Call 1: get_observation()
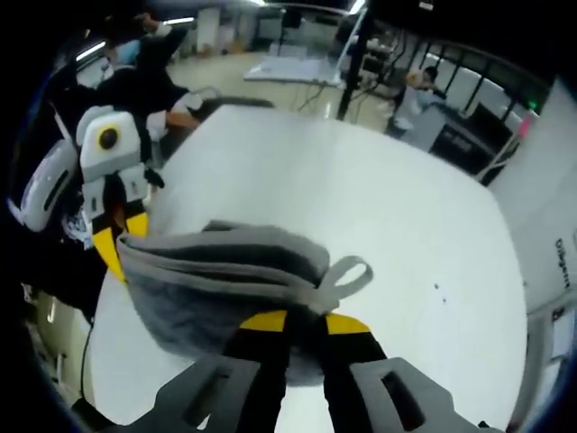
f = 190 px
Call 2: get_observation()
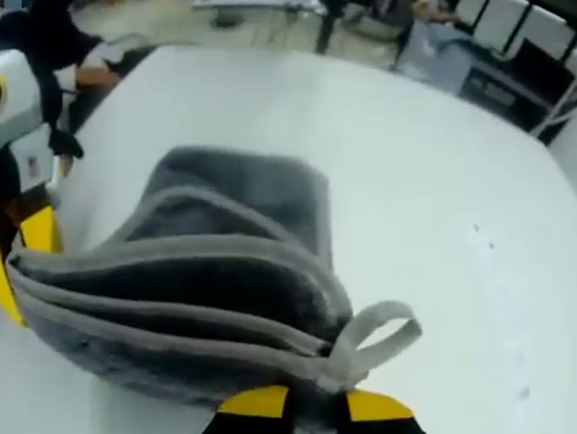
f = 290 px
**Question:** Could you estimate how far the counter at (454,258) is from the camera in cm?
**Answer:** 29.7 cm from the camera.

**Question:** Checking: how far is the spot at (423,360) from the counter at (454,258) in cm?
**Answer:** roughly 13.8 cm

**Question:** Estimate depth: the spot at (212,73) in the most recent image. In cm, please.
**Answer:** 48.2 cm.

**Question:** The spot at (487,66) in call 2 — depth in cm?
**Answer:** I'd estimate 155.5 cm.

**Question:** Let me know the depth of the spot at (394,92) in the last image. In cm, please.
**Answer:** It's 55.7 cm away.

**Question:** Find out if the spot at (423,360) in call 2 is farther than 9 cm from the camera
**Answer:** Yes

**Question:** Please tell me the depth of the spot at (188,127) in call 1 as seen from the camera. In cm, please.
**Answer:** It's about 59.6 cm away.

